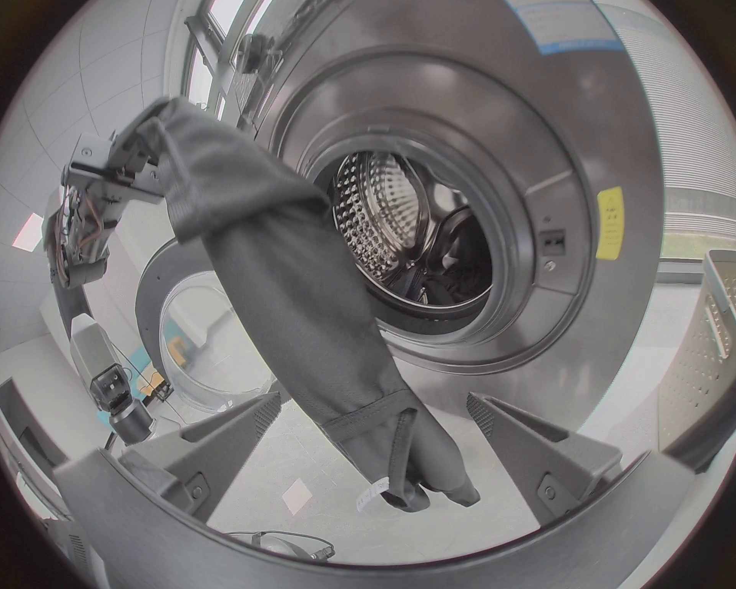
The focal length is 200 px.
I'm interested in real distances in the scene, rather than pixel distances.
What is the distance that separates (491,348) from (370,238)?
439mm

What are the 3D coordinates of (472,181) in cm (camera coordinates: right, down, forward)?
(8.4, -9.1, 13.5)

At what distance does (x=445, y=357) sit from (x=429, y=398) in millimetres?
229

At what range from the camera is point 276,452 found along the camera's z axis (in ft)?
1.925

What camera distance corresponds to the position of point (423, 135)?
0.440 feet

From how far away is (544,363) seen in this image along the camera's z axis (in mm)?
187

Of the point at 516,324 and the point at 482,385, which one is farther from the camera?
the point at 482,385

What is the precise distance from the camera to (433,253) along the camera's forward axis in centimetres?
54.4

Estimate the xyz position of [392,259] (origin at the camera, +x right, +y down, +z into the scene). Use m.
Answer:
(0.075, -0.108, 0.606)

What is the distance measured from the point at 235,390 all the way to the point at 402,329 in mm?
422

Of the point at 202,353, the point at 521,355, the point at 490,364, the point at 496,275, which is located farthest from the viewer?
the point at 202,353

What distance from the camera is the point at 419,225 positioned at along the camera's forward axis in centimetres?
51.3

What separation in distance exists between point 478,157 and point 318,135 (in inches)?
6.83

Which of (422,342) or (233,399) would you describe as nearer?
(422,342)

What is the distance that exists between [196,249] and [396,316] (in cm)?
40.8

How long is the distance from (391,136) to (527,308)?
21.5 centimetres

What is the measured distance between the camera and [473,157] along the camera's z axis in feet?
0.413

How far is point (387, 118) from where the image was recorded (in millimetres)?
140

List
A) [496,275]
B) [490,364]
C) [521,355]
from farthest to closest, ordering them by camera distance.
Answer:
[490,364] > [521,355] > [496,275]

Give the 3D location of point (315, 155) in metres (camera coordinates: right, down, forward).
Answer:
(-0.064, -0.168, 0.206)

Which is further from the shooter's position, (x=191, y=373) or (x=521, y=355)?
(x=191, y=373)

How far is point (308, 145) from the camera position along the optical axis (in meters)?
0.205

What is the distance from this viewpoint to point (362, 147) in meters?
0.167
